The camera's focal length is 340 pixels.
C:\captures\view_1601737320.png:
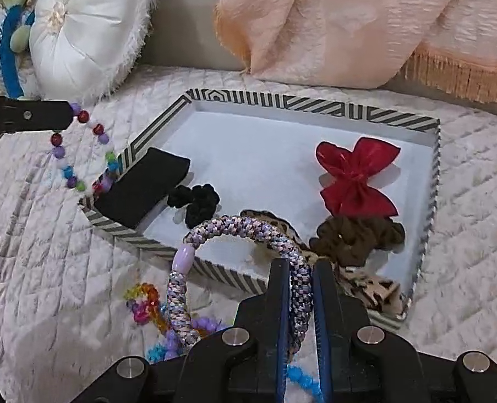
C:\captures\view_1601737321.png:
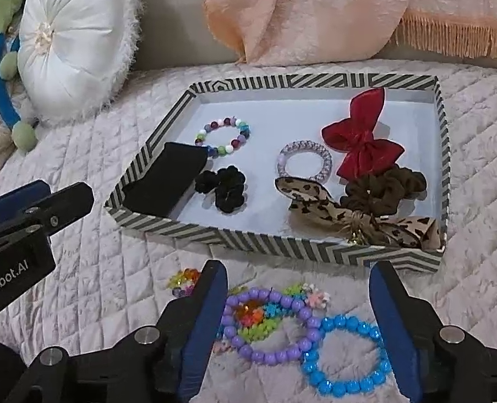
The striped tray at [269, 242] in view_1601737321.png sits twenty-six centimetres from the camera.
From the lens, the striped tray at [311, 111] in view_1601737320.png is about thirty-eight centimetres away.
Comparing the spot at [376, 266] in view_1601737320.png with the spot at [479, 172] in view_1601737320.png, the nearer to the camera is the spot at [376, 266] in view_1601737320.png.
